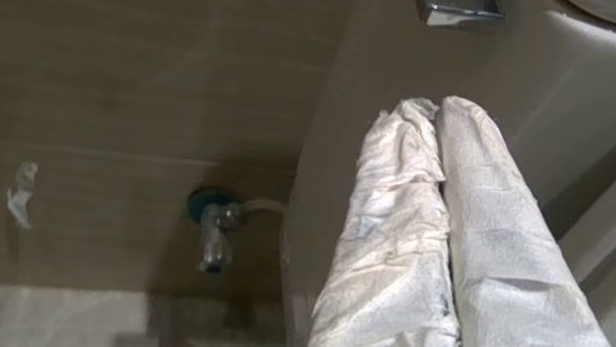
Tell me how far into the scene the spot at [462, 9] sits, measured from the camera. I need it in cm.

22.3 cm

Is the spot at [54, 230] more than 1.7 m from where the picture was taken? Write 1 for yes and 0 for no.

0

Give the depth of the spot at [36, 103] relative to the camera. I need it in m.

0.605 m

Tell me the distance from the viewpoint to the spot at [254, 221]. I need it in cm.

73.3 cm

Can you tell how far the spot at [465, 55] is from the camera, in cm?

25.5 cm

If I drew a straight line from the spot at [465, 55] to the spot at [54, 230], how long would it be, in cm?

59.4 cm

